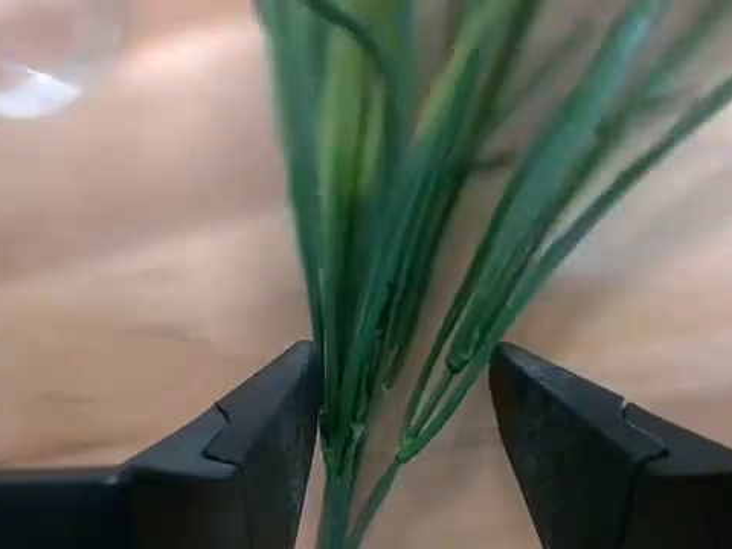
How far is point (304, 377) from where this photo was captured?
8.7 cm

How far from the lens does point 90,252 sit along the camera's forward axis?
111 mm

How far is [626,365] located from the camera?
101mm

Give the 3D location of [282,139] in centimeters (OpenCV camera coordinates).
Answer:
(-1.7, -2.8, 10.4)

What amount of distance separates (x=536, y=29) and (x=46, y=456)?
0.145m

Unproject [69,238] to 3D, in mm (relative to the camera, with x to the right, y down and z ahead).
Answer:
(-67, -8, 111)

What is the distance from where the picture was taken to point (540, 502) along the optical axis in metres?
0.083

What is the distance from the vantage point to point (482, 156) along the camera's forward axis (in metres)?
0.101

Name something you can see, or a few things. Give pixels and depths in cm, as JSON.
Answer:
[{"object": "stalks", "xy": [333, 380], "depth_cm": 10.6}]

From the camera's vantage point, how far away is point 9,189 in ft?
0.365

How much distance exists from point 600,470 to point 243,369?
0.074 m

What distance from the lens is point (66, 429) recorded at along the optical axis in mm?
116

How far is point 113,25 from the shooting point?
0.105 meters

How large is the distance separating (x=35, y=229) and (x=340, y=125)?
0.241 ft

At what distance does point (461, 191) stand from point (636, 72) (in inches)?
1.60
